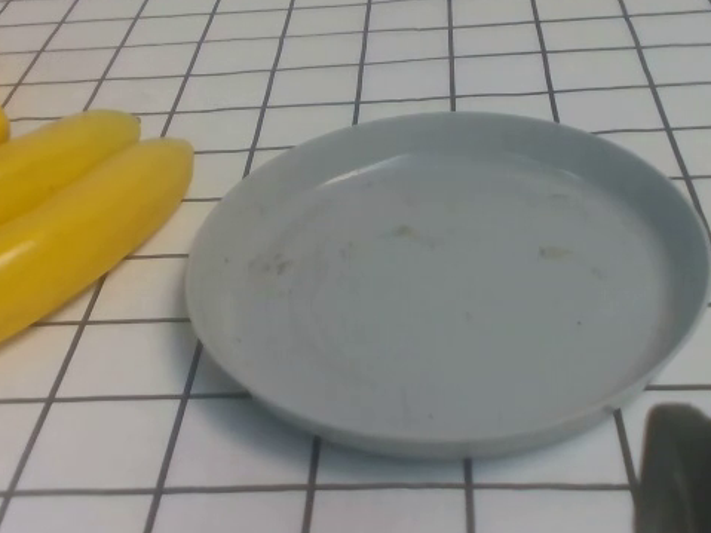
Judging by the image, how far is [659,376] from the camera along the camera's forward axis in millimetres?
304

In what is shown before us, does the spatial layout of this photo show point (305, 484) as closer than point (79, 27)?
Yes

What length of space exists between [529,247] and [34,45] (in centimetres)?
36.0

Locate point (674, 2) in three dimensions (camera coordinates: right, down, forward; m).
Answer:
(0.182, -0.150, 0.521)

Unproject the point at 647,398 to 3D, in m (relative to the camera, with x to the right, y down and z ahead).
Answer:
(0.097, 0.044, 0.297)

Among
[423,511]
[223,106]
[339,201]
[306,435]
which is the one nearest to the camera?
[423,511]

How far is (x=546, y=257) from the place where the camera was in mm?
355

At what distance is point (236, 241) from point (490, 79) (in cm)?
17.9

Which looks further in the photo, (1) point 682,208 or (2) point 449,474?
(1) point 682,208

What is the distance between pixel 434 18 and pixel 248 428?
12.49 inches

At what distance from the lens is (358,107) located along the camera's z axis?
46.6 centimetres

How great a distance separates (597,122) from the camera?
1.418 feet

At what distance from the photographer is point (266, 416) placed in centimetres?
30.8

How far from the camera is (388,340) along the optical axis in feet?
1.079

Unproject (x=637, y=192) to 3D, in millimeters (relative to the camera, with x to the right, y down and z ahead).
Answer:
(115, -30, 368)

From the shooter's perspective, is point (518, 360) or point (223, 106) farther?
point (223, 106)

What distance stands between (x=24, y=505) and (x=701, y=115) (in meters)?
0.337

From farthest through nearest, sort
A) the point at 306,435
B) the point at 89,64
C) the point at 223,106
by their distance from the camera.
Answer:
1. the point at 89,64
2. the point at 223,106
3. the point at 306,435

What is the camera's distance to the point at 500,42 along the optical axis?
50.5cm

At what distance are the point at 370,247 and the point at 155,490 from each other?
0.443 ft

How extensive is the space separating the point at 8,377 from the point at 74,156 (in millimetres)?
109

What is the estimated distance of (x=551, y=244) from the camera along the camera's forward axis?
1.185 ft

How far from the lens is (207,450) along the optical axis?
0.984 feet
